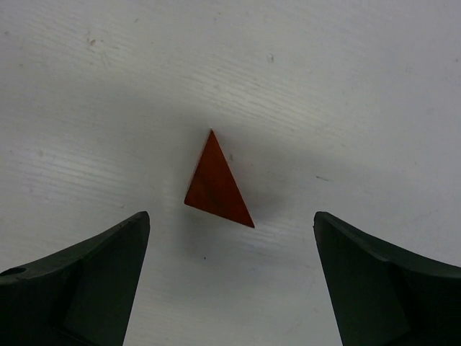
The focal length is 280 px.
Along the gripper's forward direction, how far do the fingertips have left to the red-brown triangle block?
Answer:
1.2 cm
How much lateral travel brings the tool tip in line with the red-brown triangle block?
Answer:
0.9 cm left
